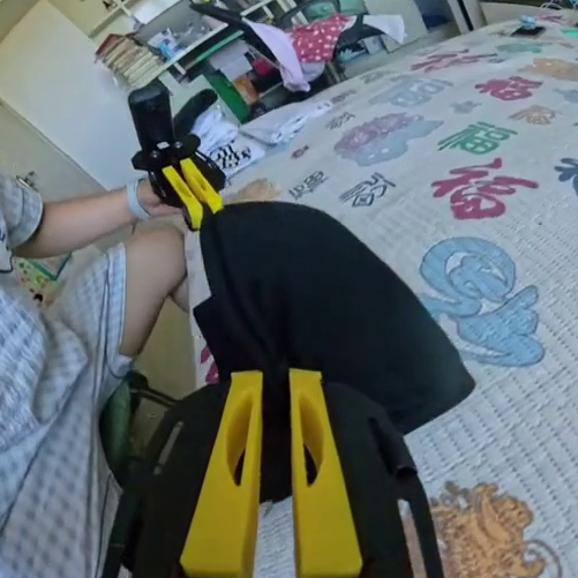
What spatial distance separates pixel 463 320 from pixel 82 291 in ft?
1.741

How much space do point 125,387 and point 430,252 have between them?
1.498ft

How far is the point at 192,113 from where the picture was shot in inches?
25.68

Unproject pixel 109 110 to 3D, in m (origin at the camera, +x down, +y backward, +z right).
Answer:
(-1.406, -2.086, -1.270)

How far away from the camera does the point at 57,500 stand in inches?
8.87

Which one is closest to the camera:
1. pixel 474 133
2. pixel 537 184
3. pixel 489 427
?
pixel 489 427

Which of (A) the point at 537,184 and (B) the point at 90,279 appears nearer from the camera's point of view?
(A) the point at 537,184

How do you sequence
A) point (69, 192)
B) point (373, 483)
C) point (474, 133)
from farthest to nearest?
point (69, 192) → point (474, 133) → point (373, 483)

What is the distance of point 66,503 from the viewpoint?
23.0cm

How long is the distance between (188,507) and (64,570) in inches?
11.51

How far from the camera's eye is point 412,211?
1.131 feet

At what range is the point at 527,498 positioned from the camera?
0.443ft

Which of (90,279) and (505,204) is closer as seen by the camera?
(505,204)

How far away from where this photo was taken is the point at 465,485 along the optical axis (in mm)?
161

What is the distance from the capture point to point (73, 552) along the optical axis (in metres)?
0.194

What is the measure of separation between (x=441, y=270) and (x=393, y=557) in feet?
0.864

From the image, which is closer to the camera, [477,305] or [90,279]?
[477,305]

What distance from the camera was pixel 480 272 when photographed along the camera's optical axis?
255 mm

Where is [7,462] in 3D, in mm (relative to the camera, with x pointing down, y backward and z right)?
(148, -214, -283)

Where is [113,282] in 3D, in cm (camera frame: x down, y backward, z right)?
(-2.4, -50.2, -28.9)

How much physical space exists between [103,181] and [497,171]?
284.6 centimetres

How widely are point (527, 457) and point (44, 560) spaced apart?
40.3 centimetres

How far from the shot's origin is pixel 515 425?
16.9 cm
